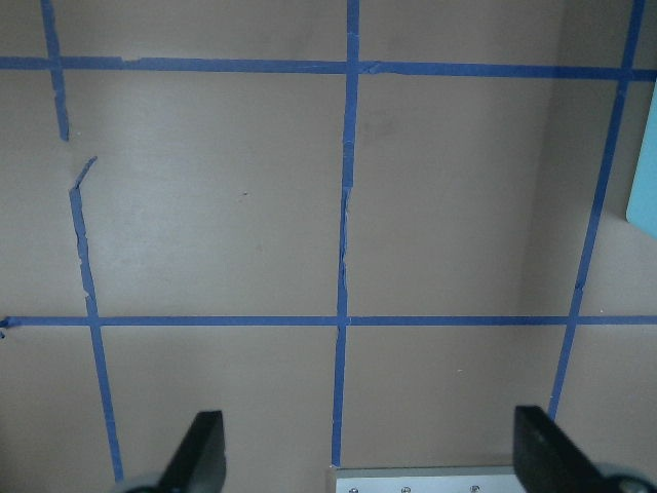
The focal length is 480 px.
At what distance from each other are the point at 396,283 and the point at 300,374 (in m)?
0.142

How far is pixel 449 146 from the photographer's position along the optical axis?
0.429 m

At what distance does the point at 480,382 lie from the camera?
516mm

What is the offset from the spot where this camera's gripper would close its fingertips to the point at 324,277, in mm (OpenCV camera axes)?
(-17, -27, 308)

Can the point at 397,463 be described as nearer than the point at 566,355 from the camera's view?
No

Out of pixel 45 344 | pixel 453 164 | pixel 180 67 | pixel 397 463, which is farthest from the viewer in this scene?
pixel 397 463

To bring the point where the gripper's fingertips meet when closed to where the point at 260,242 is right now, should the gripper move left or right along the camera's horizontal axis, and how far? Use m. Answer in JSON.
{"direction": "left", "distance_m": 0.079}

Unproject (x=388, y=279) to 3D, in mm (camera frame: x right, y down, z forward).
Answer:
(57, 33, 472)

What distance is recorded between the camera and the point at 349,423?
52.9 centimetres

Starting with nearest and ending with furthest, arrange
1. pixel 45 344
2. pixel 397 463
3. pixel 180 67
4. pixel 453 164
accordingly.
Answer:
1. pixel 180 67
2. pixel 453 164
3. pixel 45 344
4. pixel 397 463

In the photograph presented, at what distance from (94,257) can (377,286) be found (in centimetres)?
27.2

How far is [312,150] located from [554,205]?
0.234 m

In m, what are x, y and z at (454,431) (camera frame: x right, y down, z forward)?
(0.139, 0.209, 0.538)

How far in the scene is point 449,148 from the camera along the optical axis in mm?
430

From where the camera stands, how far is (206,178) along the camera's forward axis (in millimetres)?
431

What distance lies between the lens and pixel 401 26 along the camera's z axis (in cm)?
39.4

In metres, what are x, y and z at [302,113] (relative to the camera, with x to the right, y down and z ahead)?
(-0.025, -0.116, 0.415)

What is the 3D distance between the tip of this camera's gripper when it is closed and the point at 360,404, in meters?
0.378

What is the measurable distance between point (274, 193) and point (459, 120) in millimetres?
177

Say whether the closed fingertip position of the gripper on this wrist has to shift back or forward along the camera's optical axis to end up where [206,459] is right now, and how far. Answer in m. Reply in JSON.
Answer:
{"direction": "back", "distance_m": 0.034}

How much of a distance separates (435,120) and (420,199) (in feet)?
0.236

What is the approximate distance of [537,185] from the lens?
1.458 ft

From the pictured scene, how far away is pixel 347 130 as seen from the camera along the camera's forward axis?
1.383ft

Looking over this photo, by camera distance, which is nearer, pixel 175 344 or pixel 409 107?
pixel 409 107

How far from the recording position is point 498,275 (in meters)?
0.474

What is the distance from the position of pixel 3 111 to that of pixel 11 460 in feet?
1.263

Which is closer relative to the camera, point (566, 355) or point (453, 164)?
point (453, 164)
